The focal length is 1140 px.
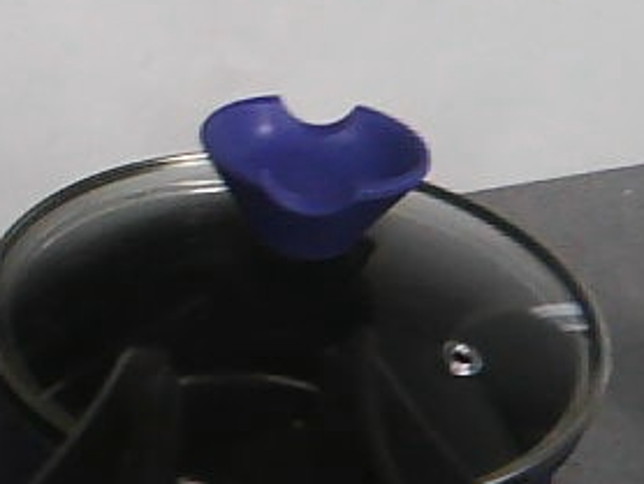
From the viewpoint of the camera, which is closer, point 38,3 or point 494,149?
point 38,3

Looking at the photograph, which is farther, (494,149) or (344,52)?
(494,149)

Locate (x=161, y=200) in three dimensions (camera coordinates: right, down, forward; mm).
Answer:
(-50, -13, 355)

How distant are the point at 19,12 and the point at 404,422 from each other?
456 millimetres

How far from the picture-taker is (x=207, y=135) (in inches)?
11.53

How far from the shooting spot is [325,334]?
11.99 inches

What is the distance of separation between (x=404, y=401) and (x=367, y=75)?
0.54 metres

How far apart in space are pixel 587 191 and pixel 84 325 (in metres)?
0.47

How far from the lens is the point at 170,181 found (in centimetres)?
36.2

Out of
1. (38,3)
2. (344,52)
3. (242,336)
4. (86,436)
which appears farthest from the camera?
(344,52)

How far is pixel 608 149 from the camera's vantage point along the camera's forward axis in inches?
29.86

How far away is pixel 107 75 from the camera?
0.55 metres

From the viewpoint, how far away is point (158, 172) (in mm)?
364

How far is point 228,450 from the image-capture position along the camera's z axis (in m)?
0.26

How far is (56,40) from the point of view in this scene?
52.8 centimetres

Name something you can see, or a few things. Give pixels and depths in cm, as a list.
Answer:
- blue lid knob (313, 179): 30.6 cm

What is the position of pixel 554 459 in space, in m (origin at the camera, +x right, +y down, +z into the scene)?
(0.053, 0.049, 0.277)
